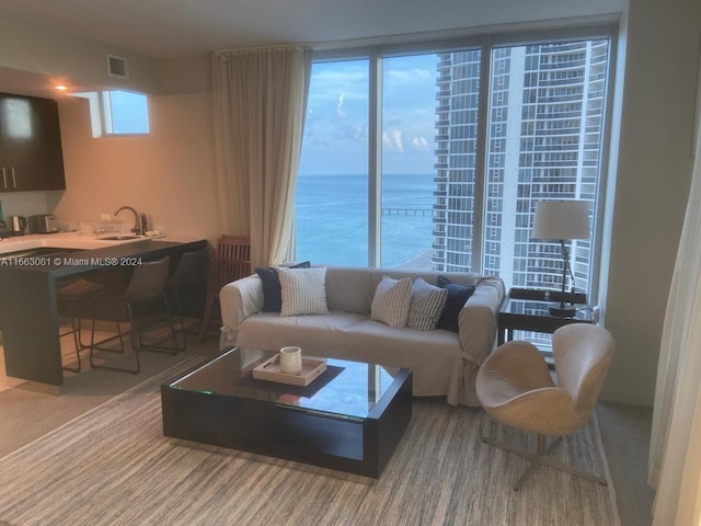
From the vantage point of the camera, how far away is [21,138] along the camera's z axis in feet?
15.9

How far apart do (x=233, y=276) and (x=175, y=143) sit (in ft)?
4.66

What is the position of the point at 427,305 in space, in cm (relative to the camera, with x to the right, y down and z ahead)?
(55, 30, 355)

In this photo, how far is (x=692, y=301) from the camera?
1891 millimetres

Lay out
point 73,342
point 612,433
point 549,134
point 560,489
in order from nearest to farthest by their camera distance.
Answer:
point 560,489, point 612,433, point 549,134, point 73,342

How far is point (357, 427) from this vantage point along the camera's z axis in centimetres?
294

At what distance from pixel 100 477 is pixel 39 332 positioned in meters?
1.41

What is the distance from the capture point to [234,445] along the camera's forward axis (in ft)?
9.12

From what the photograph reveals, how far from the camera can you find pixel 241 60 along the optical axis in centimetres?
439

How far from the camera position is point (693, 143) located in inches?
119

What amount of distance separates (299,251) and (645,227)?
2821 millimetres

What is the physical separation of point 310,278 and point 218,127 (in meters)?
1.73

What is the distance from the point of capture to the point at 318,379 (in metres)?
2.93

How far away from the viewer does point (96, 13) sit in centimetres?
341

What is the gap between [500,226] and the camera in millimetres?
4113

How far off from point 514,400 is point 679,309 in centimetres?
83

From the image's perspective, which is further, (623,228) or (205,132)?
(205,132)

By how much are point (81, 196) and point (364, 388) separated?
13.4 feet

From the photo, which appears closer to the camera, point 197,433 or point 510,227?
point 197,433

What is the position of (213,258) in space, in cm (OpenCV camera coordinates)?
(-131, -5, 477)

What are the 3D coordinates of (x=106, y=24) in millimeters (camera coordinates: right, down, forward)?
(-1784, -1744, 3656)

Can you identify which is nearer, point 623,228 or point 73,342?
point 623,228

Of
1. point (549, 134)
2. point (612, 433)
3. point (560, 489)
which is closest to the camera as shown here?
point (560, 489)
